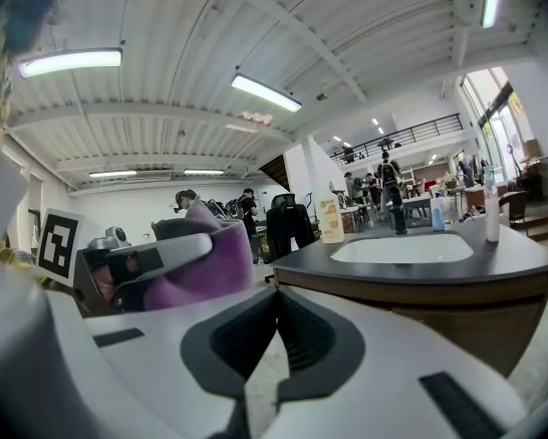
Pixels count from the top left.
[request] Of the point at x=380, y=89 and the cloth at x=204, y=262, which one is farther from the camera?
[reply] the point at x=380, y=89
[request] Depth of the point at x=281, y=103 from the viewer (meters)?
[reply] 1.98m
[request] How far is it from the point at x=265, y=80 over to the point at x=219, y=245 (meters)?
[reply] 2.68m
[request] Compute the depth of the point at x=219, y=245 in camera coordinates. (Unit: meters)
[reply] 0.17m
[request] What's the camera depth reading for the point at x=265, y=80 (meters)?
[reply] 1.80m
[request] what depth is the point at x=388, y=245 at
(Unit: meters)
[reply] 0.49m
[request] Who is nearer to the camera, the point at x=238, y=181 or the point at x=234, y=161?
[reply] the point at x=234, y=161
